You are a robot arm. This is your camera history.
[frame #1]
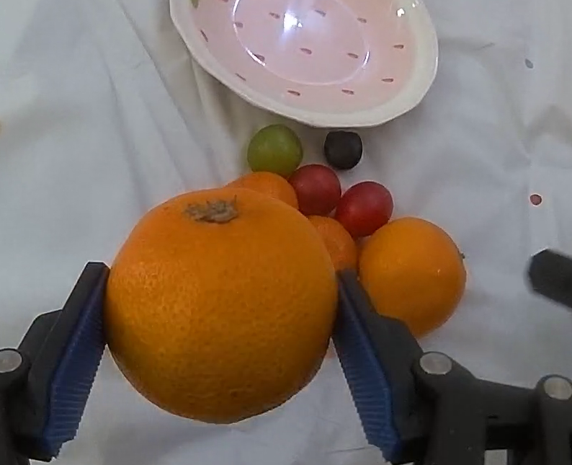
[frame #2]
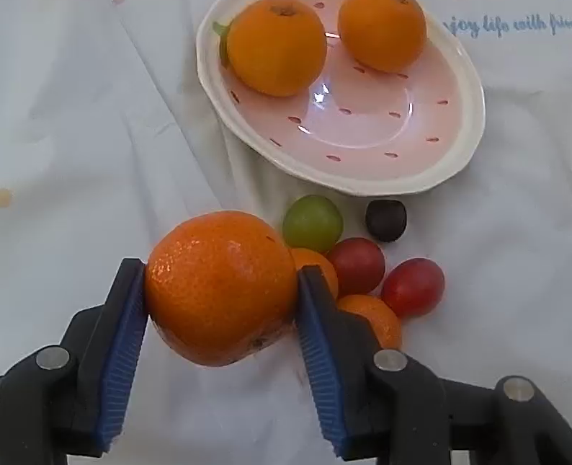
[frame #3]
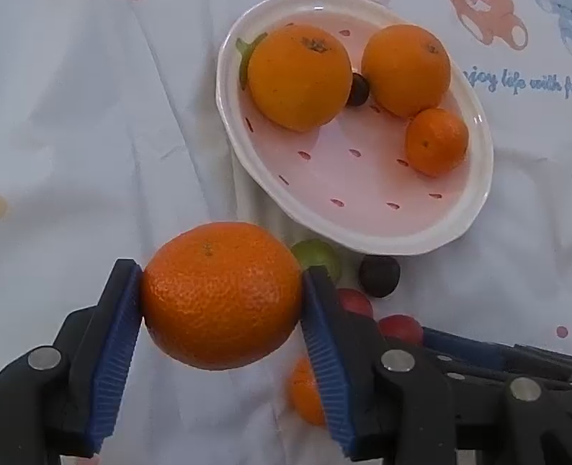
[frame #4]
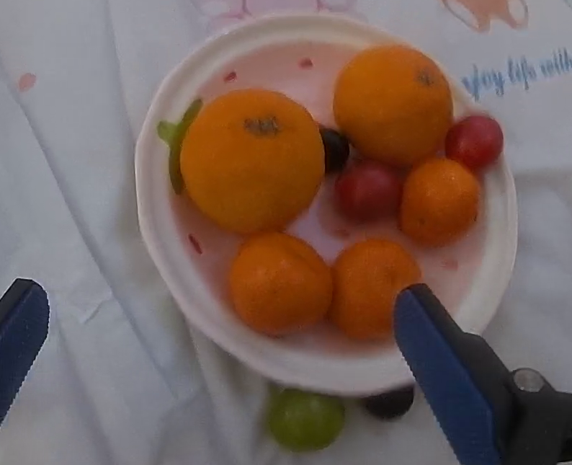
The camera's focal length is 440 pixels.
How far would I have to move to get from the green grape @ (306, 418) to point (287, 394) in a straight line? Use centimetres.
1.3

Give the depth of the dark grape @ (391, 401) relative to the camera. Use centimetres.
18.8

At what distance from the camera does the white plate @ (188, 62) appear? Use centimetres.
20.0

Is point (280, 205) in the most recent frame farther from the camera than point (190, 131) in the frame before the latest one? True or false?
False

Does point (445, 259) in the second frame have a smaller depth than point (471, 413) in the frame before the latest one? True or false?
False

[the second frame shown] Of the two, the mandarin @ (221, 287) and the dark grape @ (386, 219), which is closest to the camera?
mandarin

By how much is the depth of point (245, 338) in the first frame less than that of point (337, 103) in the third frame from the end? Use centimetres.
19.6

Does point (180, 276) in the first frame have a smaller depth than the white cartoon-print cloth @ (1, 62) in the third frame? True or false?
True

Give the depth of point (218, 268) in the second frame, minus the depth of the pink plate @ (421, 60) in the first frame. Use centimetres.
-19.1

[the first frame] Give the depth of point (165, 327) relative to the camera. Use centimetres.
8.8

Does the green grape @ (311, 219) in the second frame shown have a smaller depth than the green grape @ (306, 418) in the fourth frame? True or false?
False

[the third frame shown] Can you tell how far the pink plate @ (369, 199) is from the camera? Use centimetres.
27.4

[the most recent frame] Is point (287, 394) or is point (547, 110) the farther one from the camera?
point (547, 110)

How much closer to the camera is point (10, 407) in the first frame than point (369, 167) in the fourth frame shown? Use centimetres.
14.7

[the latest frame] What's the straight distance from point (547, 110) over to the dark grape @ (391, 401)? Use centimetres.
22.5

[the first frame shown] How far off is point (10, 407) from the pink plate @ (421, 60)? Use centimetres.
31.6

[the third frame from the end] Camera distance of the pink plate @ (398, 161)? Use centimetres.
27.0

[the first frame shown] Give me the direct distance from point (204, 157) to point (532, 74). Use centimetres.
30.4

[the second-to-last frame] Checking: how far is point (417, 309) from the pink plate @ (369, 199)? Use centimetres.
7.4

